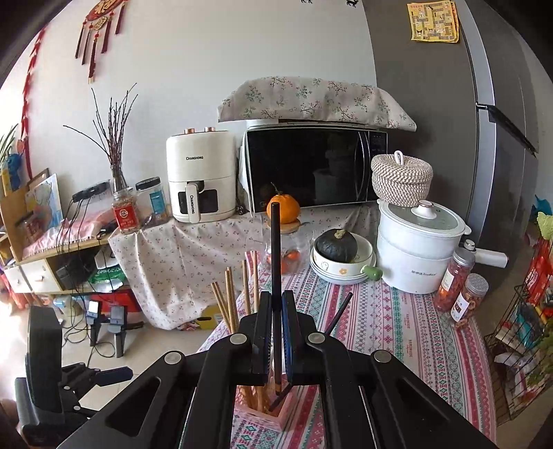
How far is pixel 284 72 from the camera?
0.665 metres

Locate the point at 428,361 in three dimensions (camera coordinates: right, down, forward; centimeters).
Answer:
(28.0, 22.0, 27.6)

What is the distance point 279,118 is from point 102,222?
770mm

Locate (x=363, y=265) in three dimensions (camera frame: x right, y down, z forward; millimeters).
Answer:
(193, 51, 454)

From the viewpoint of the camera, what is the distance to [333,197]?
64.5 centimetres

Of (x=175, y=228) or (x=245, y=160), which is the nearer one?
(x=245, y=160)

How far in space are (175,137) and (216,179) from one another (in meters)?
0.189

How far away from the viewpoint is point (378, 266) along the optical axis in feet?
1.616

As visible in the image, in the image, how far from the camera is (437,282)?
1.272 feet

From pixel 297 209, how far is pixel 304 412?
43.1cm

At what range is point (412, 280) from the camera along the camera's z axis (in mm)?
407

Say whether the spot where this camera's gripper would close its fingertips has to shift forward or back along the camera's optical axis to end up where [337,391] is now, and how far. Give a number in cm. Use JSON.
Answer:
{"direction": "back", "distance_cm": 8.3}

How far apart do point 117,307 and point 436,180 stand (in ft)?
4.279

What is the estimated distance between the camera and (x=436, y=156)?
53.3cm

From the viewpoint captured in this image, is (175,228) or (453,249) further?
(175,228)

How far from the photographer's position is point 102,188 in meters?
0.725

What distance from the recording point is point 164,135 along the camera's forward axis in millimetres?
698

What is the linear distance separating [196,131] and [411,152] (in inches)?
33.36

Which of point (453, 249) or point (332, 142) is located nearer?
point (453, 249)

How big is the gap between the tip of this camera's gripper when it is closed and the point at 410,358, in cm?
34.2

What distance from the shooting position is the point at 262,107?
0.441 meters

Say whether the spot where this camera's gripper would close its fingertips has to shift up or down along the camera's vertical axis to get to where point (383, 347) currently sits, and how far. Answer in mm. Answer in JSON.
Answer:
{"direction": "down", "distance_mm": 160}

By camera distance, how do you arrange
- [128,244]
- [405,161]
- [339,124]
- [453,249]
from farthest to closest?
[128,244] > [339,124] > [405,161] > [453,249]

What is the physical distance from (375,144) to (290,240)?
16.04 inches

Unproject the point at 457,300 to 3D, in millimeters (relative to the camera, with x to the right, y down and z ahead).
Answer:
(376, 121, 318)

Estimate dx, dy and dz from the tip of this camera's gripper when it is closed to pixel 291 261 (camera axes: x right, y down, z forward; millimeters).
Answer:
(35, 15, 447)

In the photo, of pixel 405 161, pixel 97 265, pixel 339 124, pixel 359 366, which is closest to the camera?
pixel 359 366
